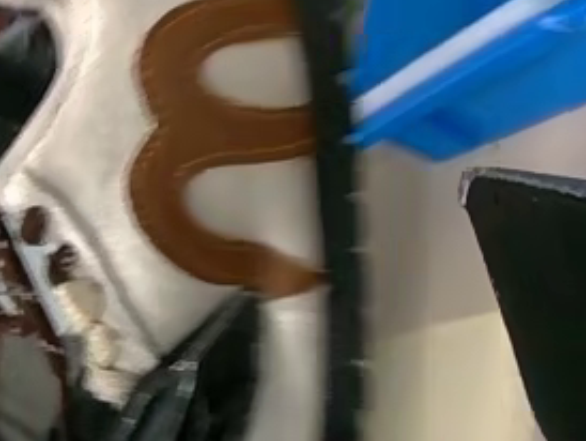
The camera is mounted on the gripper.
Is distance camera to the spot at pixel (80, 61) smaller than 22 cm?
yes
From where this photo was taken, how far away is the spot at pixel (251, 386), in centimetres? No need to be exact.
~15 cm
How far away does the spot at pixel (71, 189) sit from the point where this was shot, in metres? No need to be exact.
~0.14 m
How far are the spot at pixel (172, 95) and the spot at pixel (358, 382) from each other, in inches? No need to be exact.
~2 in
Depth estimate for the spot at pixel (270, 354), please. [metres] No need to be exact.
~0.15 m
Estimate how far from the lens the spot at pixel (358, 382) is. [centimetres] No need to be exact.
~15 cm
